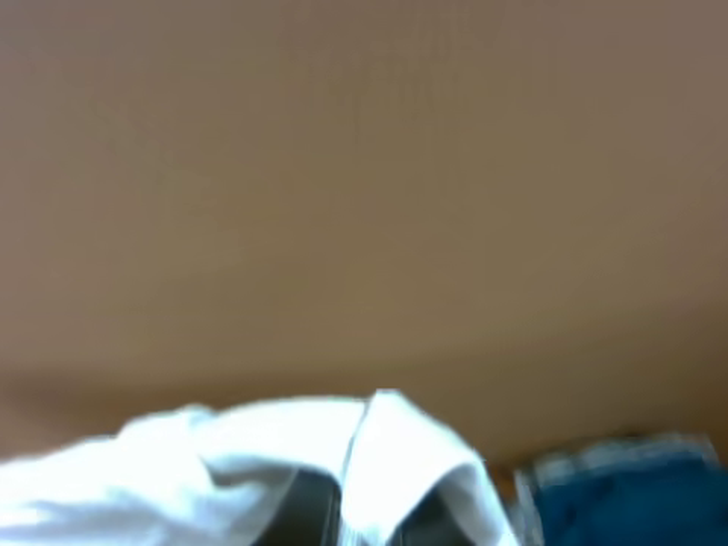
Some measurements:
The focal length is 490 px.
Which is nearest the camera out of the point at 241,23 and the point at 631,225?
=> the point at 241,23
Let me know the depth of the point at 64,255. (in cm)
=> 39.4 cm
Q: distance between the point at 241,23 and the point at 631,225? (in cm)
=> 26.4 cm
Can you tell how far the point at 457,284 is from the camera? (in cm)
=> 36.5 cm
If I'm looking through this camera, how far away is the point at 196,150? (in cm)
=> 31.4 cm
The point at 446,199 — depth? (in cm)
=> 31.7 cm
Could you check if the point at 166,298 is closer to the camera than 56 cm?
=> yes
